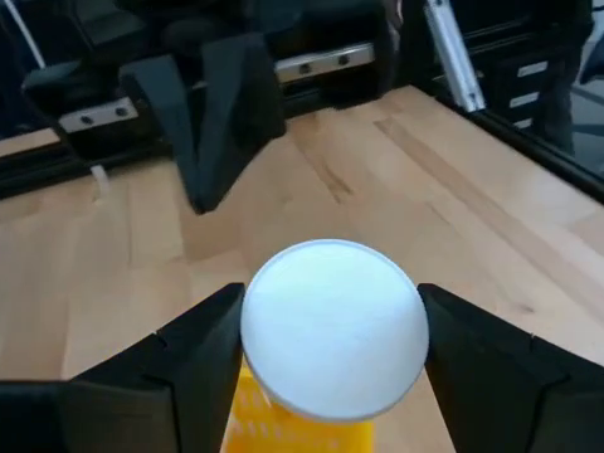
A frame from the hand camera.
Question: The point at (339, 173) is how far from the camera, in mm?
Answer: 402 mm

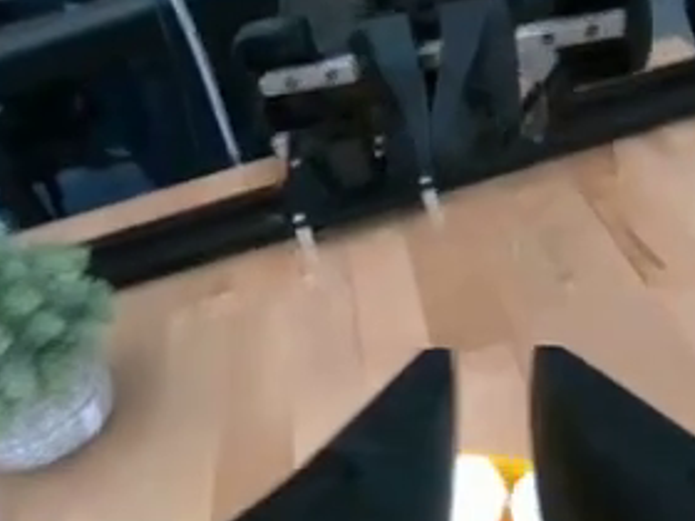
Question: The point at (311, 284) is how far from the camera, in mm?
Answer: 601 mm

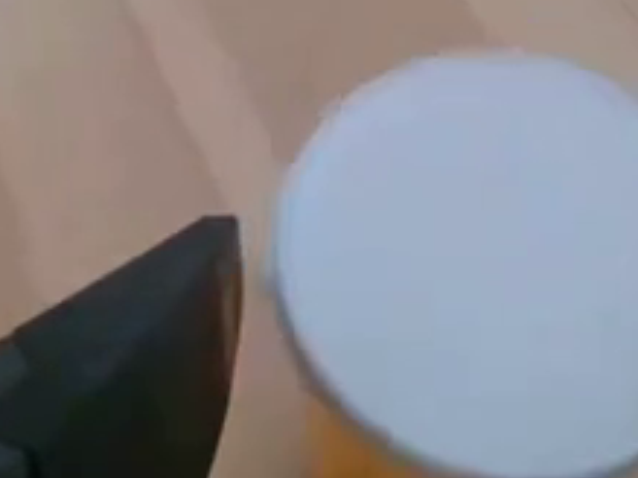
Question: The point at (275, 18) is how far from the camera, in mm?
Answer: 193 mm

